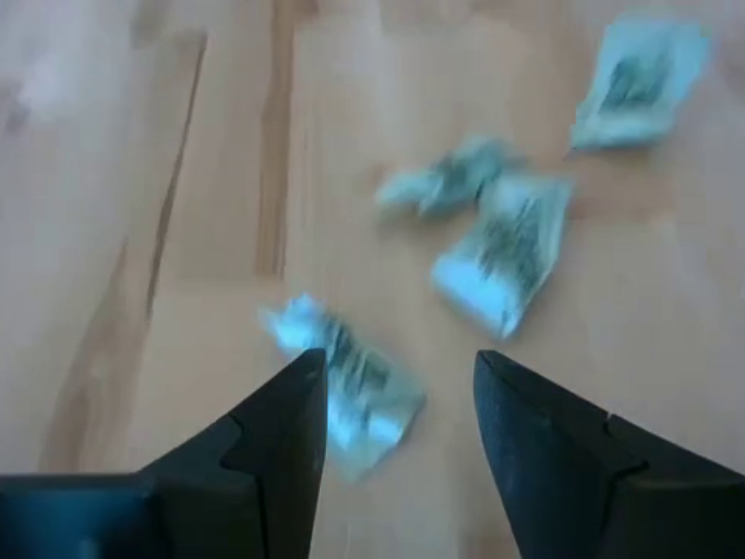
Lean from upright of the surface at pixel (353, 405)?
78°
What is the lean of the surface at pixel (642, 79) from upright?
46°
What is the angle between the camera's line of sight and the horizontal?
56°
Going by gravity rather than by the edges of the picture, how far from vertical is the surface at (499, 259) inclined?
79°
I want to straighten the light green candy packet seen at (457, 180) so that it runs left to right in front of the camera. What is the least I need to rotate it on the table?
35°
